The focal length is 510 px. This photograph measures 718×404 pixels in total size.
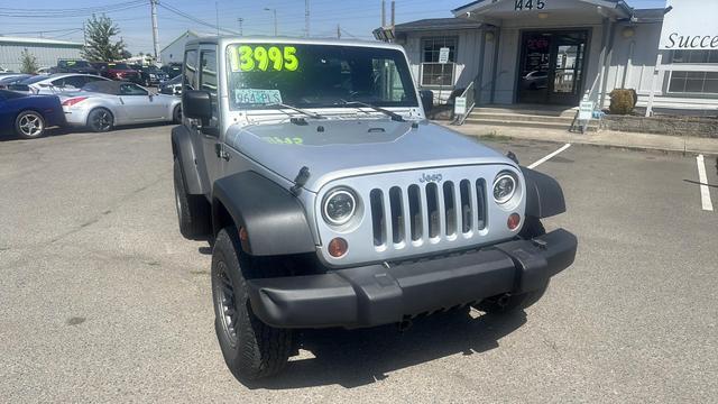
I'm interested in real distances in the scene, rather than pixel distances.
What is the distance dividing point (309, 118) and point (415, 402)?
2037 millimetres

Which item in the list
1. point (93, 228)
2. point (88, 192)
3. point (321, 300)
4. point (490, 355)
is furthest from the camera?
point (88, 192)

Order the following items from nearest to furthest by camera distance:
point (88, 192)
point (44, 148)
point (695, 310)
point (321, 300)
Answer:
point (321, 300), point (695, 310), point (88, 192), point (44, 148)

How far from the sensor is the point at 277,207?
246cm

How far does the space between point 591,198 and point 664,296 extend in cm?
329

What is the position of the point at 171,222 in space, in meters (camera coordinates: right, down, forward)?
(-2.10, 0.23, 5.75)

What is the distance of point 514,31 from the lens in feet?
51.3

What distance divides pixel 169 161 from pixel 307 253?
777 cm

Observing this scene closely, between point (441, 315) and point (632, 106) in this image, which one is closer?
point (441, 315)

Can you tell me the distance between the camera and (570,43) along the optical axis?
15.2 m

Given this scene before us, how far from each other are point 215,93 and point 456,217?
6.84 feet

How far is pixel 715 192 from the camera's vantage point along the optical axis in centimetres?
751

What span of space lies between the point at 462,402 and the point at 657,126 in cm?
1292

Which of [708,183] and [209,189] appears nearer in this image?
[209,189]

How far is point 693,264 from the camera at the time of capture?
4668 millimetres

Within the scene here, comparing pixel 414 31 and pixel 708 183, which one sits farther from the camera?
pixel 414 31

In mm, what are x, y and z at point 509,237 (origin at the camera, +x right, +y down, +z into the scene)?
(873, 205, 2973)

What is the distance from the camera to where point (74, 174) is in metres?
8.23

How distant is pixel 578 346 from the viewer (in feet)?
10.8

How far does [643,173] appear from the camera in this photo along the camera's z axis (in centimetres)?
891

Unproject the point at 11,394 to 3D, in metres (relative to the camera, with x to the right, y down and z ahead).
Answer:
(-1.85, 1.02, 2.73)

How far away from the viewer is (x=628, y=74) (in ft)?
47.5

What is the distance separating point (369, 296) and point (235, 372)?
3.52 feet
